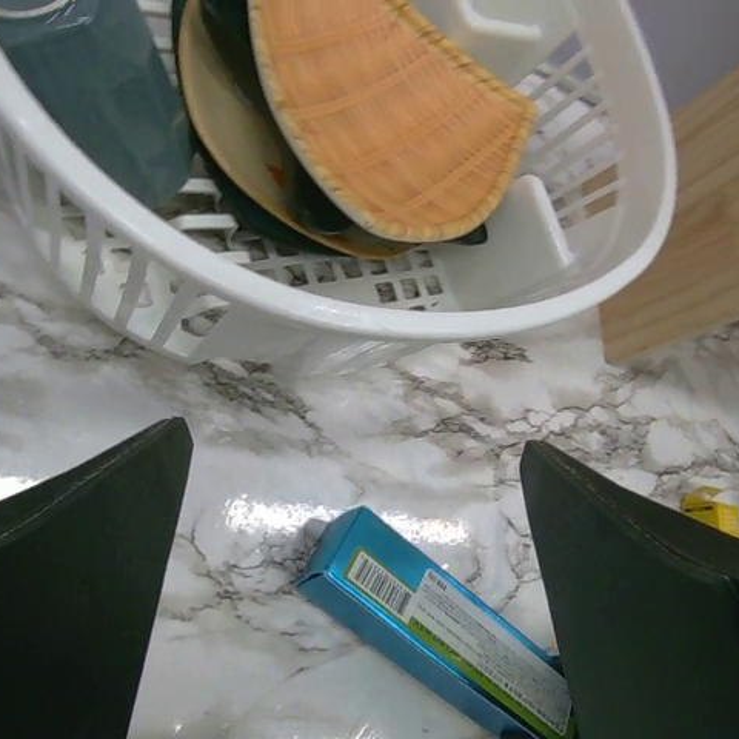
- With respect to the camera, is the grey-blue cup at (83, 54) moved farther or closer when it's brought to the orange woven wedge at (411, 137)?
(1) farther (2) closer
- 1
- State whether the fingertips appear to the right or left of the orange woven wedge at (411, 137) in the image.
(1) right (2) left
- 2
- In image coordinates, is the end effector's position left of the grey-blue cup at (83, 54)?
(1) No (2) Yes
- 1
- If the tan round dish at (247, 147) stays put, does the grey-blue cup at (83, 54) need a nudge closer to the camera or farther from the camera to meet it?
(1) farther (2) closer
- 1
- Direction check: does moving the orange woven wedge at (411, 137) to the tan round dish at (247, 147) mean going left or right in the image?
(1) right (2) left
- 2
